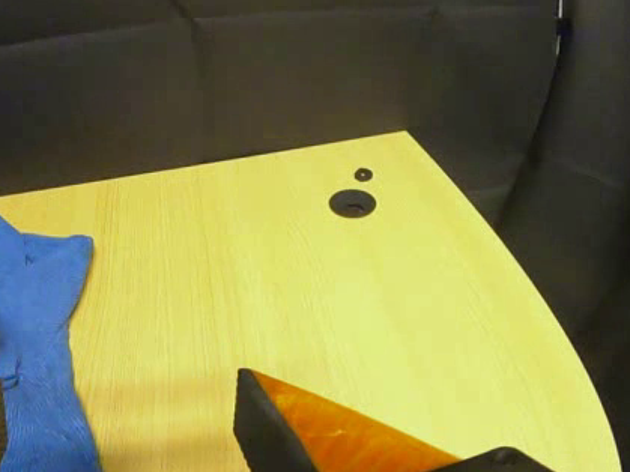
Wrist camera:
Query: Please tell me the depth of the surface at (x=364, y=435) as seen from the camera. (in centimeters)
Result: 12cm
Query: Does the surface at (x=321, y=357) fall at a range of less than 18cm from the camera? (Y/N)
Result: N
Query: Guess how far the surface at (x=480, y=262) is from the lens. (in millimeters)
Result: 510mm
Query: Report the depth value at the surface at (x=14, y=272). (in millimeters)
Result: 457mm
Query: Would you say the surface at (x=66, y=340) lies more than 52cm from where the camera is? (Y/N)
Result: N
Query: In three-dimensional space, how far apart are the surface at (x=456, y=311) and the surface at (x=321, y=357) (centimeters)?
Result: 14cm
